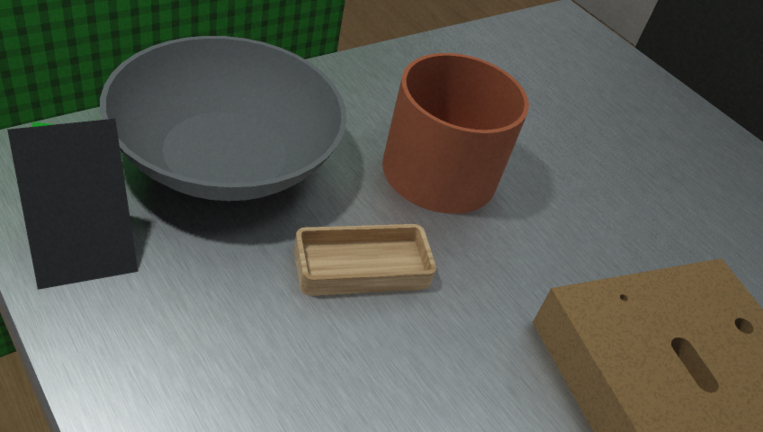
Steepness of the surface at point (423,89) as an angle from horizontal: 90°
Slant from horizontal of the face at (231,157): 0°
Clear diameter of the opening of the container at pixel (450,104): 3 inches
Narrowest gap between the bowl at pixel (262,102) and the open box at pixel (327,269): 1 inch
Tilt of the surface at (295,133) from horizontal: 38°
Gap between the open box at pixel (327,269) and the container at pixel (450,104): 1 inch
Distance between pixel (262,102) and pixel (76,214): 6 inches
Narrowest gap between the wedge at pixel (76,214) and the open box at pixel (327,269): 3 inches
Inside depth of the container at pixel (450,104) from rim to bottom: 2 inches
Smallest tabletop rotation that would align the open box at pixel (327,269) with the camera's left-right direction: 12°
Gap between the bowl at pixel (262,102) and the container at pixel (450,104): 1 inch
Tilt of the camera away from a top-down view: 45°
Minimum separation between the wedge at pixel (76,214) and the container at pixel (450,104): 6 inches
